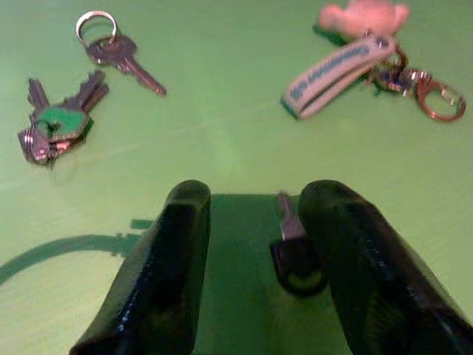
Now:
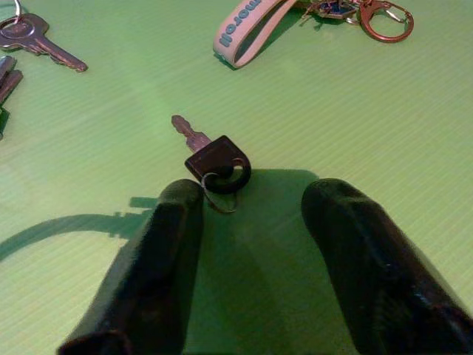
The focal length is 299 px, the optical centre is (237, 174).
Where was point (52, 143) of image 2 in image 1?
[127, 157]
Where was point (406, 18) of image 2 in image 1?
[458, 101]
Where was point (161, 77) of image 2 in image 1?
[231, 114]
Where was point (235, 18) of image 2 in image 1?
[309, 77]
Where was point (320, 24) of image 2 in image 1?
[378, 92]
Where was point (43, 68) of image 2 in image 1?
[127, 85]
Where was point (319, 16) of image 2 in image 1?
[380, 85]
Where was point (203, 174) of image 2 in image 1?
moved
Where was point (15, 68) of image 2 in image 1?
[103, 81]
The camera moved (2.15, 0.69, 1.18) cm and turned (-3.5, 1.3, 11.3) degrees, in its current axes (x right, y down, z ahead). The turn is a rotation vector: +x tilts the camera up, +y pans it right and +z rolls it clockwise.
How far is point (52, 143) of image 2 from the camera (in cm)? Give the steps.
In image 1: (127, 157)
Lens distortion: small
Corrected for the turn = (127, 157) rotated by (3.5, -1.3, -11.3) degrees = (116, 161)
Disparity in x = 116 − 52 = 64 px
Pixels from centre = 116 − 237 = -121 px
Depth = (focal length × move right − pixels from centre × move ahead) / disparity = (299 × 2.15 − (-121) × 1.18) / 64 = (642.85 − (-142.78)) / 64 = 785.63 / 64 = 12.3 cm
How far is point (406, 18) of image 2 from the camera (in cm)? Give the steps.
In image 1: (458, 101)
Lens distortion: small
Corrected for the turn = (458, 101) rotated by (3.5, -1.3, -11.3) degrees = (432, 41)
Disparity in x = 432 − 406 = 26 px
Pixels from centre = 432 − 237 = 195 px
Depth = (focal length × move right − pixels from centre × move ahead) / disparity = (299 × 2.15 − 195 × 1.18) / 26 = (642.85 − 230.1) / 26 = 412.75 / 26 = 15.9 cm
